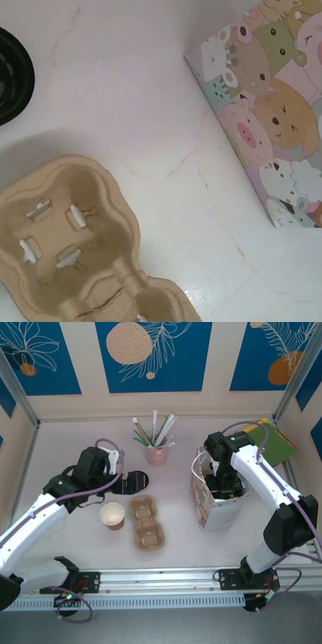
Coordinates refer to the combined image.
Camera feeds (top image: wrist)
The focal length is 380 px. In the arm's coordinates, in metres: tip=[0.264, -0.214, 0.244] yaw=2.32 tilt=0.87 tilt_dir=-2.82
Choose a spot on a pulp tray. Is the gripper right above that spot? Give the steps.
Pulp tray: pixel (88, 257)
Going straight down, the gripper lands at: (16, 242)
Error right in the picture ≈ 0.056 m
Error up in the picture ≈ -0.011 m
Picture right, in the arm's axes = (cos(yaw), sin(yaw)) = (cos(2.32), sin(2.32)) = (-0.681, 0.732)
Picture up, in the arm's axes = (-sin(yaw), cos(yaw)) = (-0.732, -0.681)
Move = error right * picture right + error up * picture up = 0.056 * (-0.681, 0.732) + (-0.011) * (-0.732, -0.681) = (-0.030, 0.048) m
New position = tip + move = (0.264, -0.214) + (-0.030, 0.048) = (0.234, -0.166) m
Length of the move = sqrt((-0.030)^2 + 0.048^2) = 0.057 m
Lined up (within 0.02 m)? 0.057 >= 0.02, so no
